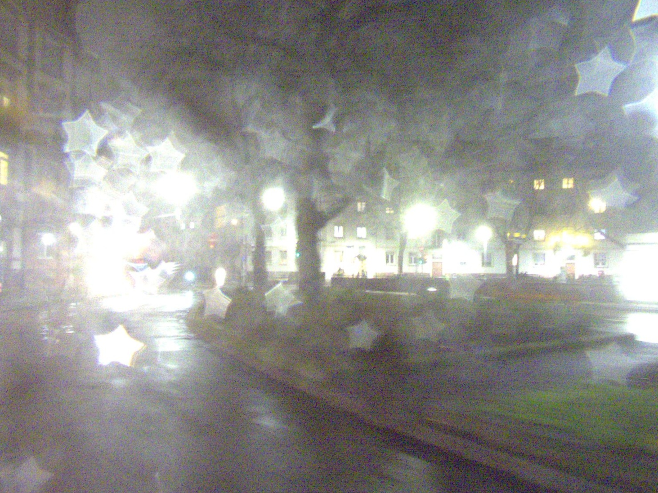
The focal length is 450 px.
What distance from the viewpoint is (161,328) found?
11138 mm

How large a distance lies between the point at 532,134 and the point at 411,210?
45.0m

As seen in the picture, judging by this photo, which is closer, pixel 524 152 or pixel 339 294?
pixel 339 294

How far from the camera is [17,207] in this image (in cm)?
2392

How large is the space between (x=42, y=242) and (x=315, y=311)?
24.3 m

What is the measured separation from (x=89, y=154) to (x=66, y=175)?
1.94 metres

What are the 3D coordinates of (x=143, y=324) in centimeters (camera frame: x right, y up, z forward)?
(-501, -204, 1187)

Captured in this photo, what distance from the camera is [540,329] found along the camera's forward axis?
25.2 ft

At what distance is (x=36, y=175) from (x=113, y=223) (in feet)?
158

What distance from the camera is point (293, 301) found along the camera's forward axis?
478 inches

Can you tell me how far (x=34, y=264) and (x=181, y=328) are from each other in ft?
62.4

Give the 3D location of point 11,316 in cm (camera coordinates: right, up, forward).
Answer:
(-995, -212, 1360)

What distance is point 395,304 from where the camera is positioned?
9210 millimetres

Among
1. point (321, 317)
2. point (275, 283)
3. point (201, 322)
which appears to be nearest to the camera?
point (321, 317)

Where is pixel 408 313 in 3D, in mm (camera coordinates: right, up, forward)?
(1499, -1241, 8578)

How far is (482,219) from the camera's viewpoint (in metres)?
56.2

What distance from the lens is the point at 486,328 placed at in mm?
7546

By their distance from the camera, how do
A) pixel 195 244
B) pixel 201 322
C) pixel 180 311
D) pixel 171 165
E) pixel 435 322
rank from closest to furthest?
pixel 435 322 < pixel 201 322 < pixel 171 165 < pixel 180 311 < pixel 195 244

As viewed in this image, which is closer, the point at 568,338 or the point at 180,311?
the point at 568,338

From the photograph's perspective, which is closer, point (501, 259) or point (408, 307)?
point (408, 307)

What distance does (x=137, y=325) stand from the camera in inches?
456

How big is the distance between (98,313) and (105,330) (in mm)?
4322

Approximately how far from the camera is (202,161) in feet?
50.1
